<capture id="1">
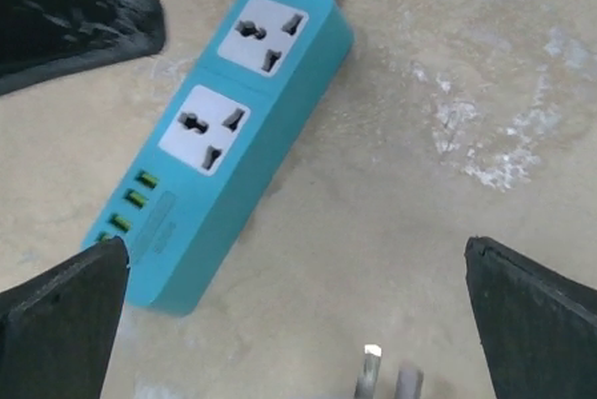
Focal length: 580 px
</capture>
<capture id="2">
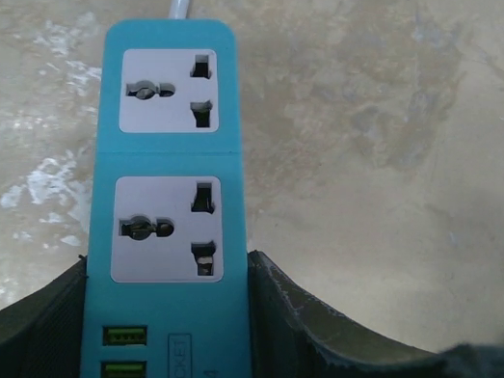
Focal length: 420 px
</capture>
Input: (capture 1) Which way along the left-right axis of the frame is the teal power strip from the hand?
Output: Left.
